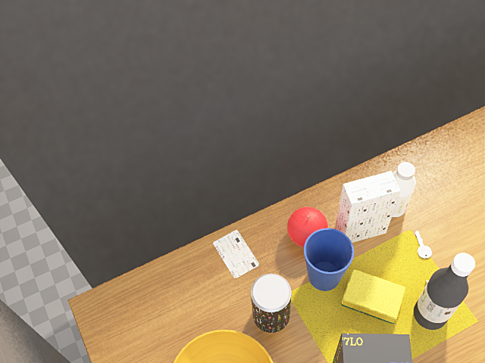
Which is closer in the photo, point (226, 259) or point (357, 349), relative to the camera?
point (357, 349)

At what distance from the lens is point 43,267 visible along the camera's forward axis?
77.96 inches

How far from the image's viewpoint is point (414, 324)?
110.2 cm

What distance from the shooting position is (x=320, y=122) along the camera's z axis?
1.643m

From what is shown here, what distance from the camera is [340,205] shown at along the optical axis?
3.665ft

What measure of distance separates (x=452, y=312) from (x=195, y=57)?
658mm

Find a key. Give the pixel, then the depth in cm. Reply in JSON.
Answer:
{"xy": [423, 248], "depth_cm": 116.9}

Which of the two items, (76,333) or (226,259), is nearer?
(226,259)

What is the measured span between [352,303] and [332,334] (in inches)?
2.58

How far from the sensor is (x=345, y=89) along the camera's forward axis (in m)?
1.567

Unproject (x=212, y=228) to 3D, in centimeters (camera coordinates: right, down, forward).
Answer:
(-8.8, 13.7, 183.7)

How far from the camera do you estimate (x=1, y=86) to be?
105.3cm

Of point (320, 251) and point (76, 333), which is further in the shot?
point (76, 333)

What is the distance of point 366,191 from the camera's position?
1.052 metres

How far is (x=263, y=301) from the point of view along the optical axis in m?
1.009

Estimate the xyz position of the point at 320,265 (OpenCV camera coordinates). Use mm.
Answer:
(145, 156, 1161)

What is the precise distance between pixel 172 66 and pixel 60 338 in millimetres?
1032

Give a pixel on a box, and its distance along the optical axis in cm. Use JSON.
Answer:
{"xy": [367, 206], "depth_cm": 106.8}

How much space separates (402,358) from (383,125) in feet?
3.396
